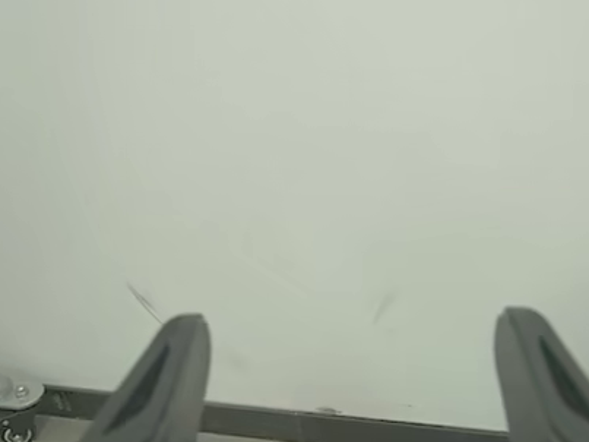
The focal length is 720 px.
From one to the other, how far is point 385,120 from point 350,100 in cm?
3.2

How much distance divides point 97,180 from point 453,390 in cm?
40.0

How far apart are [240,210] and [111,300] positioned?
0.646ft

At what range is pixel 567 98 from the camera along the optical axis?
0.54 m

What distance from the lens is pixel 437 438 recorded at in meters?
0.73

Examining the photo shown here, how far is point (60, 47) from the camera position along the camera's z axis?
648 millimetres

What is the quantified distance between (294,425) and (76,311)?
0.881 feet

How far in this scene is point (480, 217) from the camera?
23.72 inches

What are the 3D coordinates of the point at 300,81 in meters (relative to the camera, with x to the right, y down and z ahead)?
(0.005, -0.111, 0.596)

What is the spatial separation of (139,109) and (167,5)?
9.6 cm

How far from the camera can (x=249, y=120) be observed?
2.055 feet

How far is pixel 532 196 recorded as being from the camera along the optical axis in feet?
1.90

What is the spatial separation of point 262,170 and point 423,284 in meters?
0.18

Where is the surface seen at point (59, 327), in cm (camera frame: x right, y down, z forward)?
(-26.2, 11.9, 80.5)

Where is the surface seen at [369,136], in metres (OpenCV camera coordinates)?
(0.061, -0.068, 0.600)

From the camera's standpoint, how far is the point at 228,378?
0.77 metres

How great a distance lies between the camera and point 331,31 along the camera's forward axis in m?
0.57

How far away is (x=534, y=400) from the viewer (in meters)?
0.08

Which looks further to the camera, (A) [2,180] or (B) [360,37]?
(A) [2,180]

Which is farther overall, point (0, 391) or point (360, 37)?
point (0, 391)
